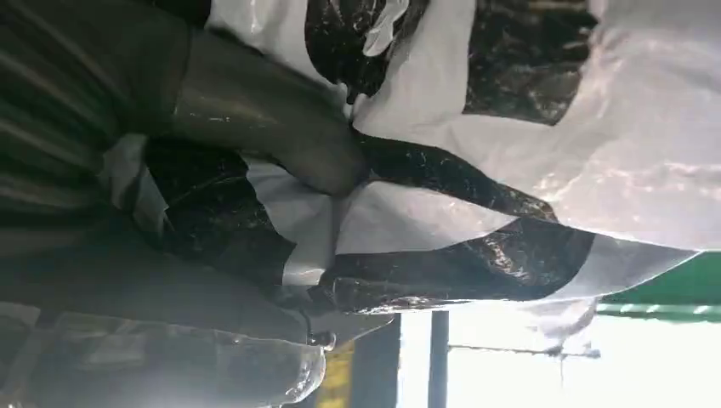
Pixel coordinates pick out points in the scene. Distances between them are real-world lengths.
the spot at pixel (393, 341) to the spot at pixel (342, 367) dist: 5.4 centimeters.
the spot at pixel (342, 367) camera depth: 32.5 centimeters.
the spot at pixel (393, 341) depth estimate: 34.5 centimeters.
